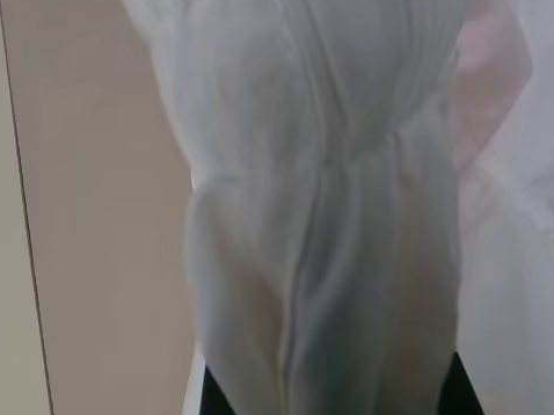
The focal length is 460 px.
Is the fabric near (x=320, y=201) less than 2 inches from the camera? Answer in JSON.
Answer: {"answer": false}
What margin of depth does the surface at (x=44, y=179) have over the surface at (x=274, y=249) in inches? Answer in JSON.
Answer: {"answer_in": 6.5}
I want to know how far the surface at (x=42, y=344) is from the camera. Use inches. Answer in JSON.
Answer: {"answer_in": 9.3}
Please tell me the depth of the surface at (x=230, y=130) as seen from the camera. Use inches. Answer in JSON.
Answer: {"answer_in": 4.0}
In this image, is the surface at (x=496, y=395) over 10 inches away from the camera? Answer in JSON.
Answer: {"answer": false}
